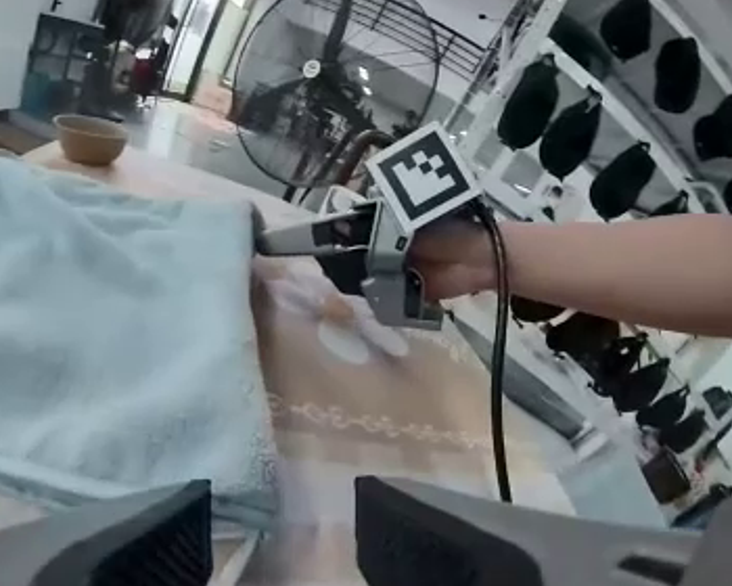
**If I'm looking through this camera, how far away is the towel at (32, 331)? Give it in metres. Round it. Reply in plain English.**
From the viewpoint of this photo, the towel at (32, 331) is 0.10 m away.

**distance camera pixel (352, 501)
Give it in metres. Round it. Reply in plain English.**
The distance between the lens and pixel (352, 501) is 0.17 m.

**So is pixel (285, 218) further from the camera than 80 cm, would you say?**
no

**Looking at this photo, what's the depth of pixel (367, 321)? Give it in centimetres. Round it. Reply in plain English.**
In this image, the depth of pixel (367, 321) is roughly 38 cm.

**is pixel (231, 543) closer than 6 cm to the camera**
no

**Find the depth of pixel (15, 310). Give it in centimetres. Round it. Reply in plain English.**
Pixel (15, 310) lies at roughly 11 cm from the camera.

